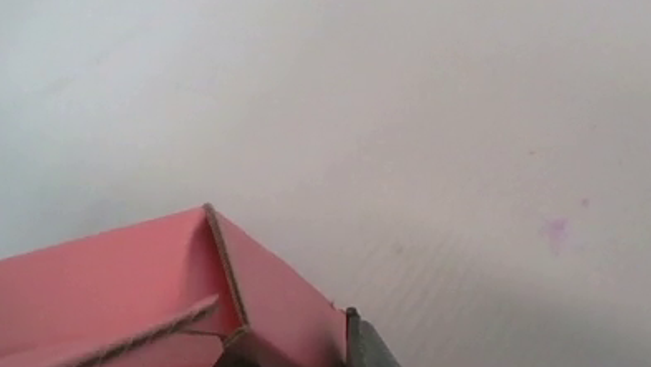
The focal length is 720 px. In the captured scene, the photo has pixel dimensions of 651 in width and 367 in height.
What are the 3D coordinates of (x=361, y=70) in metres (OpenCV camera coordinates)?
(0.013, -0.040, 0.262)

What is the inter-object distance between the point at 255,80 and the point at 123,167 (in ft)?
0.199

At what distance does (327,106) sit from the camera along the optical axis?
25.7cm

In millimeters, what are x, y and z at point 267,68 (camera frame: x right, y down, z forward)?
(-22, -44, 280)

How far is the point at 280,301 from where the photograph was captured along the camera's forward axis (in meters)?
0.149

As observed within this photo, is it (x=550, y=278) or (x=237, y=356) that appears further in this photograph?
(x=550, y=278)

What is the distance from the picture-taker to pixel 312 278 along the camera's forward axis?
0.215 metres

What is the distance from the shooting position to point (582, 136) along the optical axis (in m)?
0.214

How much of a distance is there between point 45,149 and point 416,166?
162 millimetres

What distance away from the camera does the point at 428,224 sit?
0.697 ft

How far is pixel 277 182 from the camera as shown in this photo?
0.795 ft

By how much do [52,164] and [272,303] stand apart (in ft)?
0.591

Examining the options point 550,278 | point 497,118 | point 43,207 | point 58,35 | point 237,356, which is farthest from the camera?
point 58,35

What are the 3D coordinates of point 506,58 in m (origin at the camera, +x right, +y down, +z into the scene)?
(0.060, -0.041, 0.242)

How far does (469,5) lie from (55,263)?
0.178 meters

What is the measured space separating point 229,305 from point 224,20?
19.2 cm

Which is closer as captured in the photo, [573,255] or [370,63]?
[573,255]

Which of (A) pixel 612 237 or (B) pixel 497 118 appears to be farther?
(B) pixel 497 118

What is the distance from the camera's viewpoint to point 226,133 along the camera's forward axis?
10.48 inches

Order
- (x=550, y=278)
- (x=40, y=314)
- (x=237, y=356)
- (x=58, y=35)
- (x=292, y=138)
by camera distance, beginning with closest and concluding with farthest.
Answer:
(x=237, y=356) < (x=40, y=314) < (x=550, y=278) < (x=292, y=138) < (x=58, y=35)

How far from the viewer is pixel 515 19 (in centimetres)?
25.2

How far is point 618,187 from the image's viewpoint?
19.9 cm
